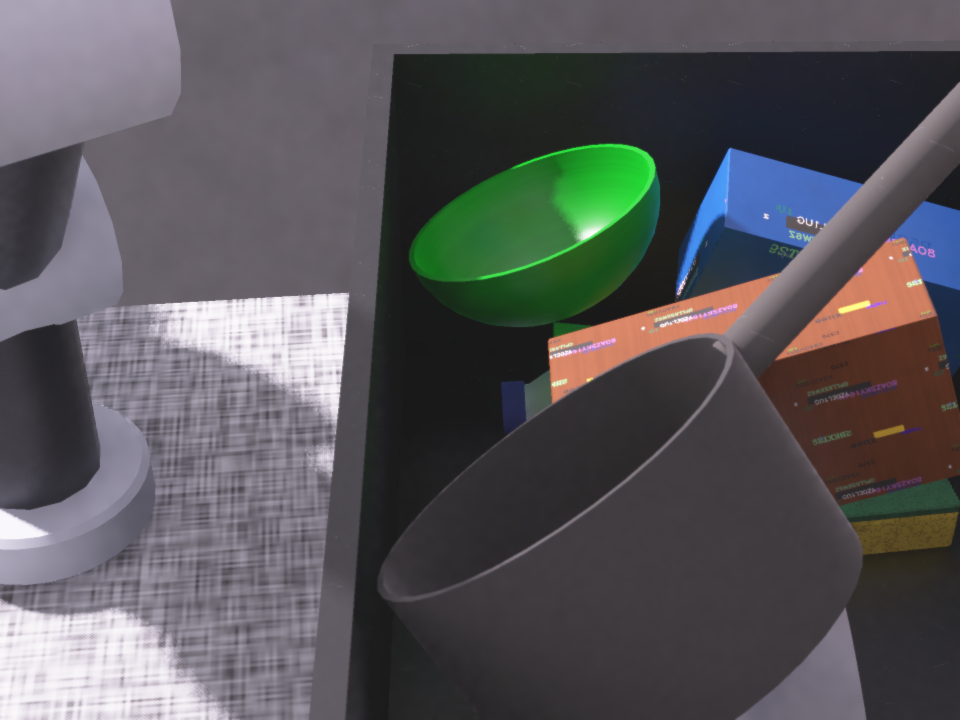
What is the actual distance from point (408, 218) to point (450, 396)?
4.59 inches

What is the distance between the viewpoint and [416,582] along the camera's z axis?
0.697 meters

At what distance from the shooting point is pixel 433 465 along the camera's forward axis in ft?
3.296

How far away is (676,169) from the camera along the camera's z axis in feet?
3.297

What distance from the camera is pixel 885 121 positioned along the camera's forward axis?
986mm

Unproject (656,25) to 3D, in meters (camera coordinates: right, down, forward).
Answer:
(0.147, -0.279, 1.401)

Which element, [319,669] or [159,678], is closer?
[319,669]

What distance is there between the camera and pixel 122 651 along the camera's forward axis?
2.926 feet

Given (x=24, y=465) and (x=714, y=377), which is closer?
(x=714, y=377)

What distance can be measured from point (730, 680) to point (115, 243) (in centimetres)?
41.3

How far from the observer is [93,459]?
946mm

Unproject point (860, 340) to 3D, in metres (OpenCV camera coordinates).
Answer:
(0.164, -0.008, 0.722)

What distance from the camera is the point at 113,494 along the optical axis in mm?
938

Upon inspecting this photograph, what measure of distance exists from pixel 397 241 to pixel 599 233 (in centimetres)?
19.1

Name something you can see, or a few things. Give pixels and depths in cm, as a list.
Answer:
- bowl (538,229): 95.3 cm

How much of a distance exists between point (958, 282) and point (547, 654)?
1.380 feet

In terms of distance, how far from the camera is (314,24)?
53.93 inches

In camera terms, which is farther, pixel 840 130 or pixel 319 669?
pixel 840 130
